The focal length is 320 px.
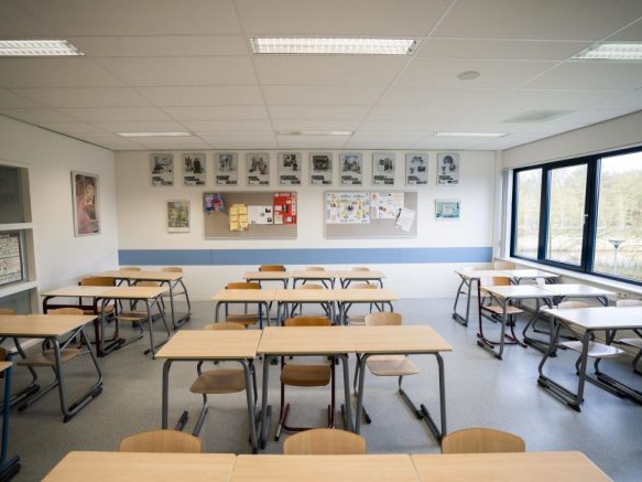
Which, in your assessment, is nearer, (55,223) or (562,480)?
(562,480)

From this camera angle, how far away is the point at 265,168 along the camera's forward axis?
6086 mm

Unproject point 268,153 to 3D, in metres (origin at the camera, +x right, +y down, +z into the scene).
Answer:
(-1.03, -1.67, 6.07)

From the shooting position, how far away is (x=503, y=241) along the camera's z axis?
6.54 m

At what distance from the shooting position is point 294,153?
6122mm

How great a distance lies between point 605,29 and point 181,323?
562cm

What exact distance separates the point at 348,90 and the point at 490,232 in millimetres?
4874

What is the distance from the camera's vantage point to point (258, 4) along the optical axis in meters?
1.86

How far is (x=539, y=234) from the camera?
5.89m

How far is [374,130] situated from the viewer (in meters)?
4.80

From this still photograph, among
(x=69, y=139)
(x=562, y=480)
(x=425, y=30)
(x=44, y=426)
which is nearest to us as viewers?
(x=562, y=480)

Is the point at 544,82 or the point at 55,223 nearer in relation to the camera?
the point at 544,82

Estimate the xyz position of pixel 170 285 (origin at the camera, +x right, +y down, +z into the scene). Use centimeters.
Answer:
(-225, 65, 462)

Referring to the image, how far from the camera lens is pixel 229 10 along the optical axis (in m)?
1.89

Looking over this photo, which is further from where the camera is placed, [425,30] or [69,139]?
[69,139]

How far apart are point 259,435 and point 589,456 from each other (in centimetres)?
240

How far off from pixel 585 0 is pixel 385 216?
4587mm

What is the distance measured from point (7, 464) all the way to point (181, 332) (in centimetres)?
133

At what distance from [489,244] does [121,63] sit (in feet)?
22.1

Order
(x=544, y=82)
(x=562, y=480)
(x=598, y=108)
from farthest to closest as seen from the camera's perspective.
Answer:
1. (x=598, y=108)
2. (x=544, y=82)
3. (x=562, y=480)

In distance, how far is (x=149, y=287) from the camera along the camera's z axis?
4.24m

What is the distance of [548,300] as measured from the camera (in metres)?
4.33

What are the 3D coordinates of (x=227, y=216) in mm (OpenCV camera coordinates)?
(-1850, -476, 6172)
